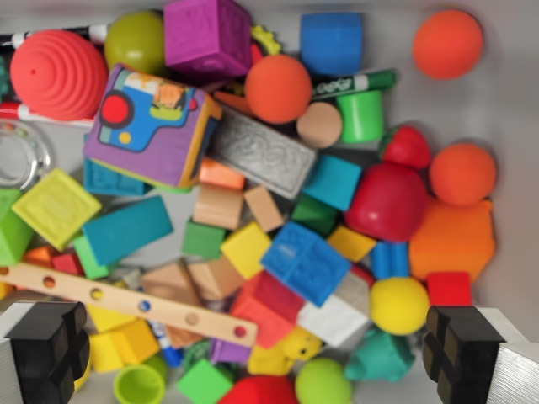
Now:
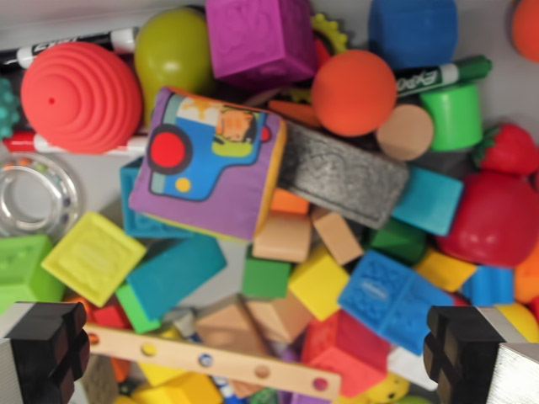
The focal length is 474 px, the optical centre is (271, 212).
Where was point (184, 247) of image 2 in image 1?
[135, 208]
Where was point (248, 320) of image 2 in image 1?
[187, 279]
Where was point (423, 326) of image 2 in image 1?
[324, 283]
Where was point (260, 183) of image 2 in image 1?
[187, 142]
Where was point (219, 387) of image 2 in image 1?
[157, 338]
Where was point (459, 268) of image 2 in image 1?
[362, 242]
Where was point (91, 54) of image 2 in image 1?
[69, 39]
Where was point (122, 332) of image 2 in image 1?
[75, 277]
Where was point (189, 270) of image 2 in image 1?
[139, 229]
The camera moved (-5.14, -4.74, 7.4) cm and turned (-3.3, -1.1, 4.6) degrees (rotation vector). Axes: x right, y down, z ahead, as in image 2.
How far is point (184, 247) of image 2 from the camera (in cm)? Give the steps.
Match in image 1: (135, 208)
Lens distortion: small
With the camera's turn undone = (135, 208) rotated by (3.3, 1.1, -4.6) degrees = (144, 191)
Shift in y = 191 - 247 = -56 px
Pixels from centre = 191 - 212 = -21 px
Depth = (focal length × move down - pixels from centre × move ahead) / shift = (474 × (-4.74) - (-21) × 7.4) / (-56) = (-2246.76 - (-155.4)) / (-56) = -2091.36 / (-56) = 37.3 cm
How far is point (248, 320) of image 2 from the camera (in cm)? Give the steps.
Match in image 1: (187, 279)
Lens distortion: small
With the camera's turn undone = (187, 279) rotated by (3.3, 1.1, -4.6) degrees = (201, 257)
Shift in y = 257 - 320 = -63 px
Pixels from centre = 257 - 212 = 45 px
Depth = (focal length × move down - pixels from centre × move ahead) / shift = (474 × (-4.74) - 45 × 7.4) / (-63) = (-2246.76 - 333) / (-63) = -2579.76 / (-63) = 40.9 cm
